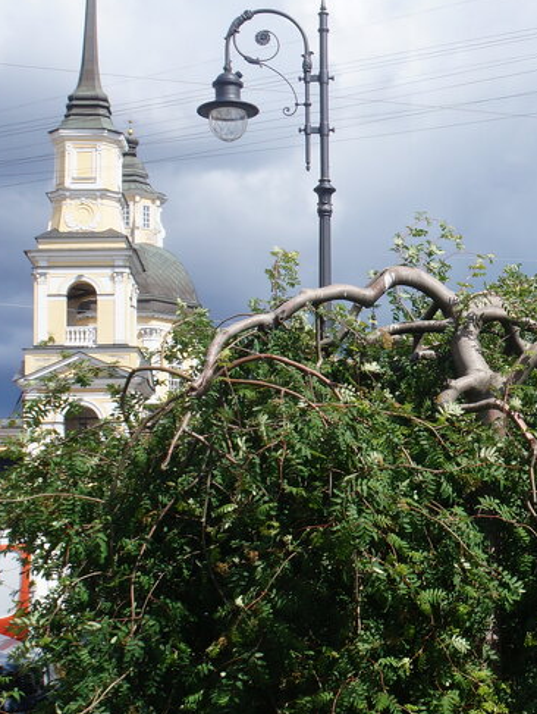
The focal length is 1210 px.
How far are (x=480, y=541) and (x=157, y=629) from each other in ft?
7.85

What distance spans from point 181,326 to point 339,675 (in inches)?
132

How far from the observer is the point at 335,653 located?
8.31m

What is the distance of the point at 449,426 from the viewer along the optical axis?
9.05m

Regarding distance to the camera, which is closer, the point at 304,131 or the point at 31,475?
the point at 31,475

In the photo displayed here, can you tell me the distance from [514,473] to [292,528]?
1.80 metres

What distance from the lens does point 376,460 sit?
829 cm

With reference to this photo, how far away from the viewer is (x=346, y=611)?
8.42 meters

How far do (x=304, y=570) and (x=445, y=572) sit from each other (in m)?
1.00

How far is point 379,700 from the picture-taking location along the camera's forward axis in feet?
26.9

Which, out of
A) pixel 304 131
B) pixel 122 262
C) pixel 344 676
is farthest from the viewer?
pixel 122 262

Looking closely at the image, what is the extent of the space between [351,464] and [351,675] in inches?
57.4

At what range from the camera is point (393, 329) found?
34.7 ft

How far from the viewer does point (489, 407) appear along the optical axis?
9.46m

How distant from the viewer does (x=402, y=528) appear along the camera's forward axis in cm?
847

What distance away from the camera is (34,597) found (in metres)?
10.1

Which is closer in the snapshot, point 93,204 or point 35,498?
point 35,498

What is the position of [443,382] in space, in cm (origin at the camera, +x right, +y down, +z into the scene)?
(154, 23, 1052)

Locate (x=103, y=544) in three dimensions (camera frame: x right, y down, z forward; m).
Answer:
(-1.20, 1.37, 8.85)

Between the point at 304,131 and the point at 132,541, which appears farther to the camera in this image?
the point at 304,131

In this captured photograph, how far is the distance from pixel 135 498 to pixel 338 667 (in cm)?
198

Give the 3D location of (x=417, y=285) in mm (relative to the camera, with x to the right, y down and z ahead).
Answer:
(1304, -623, 10539)

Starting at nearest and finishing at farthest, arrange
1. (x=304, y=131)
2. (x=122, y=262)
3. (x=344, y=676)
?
(x=344, y=676) → (x=304, y=131) → (x=122, y=262)
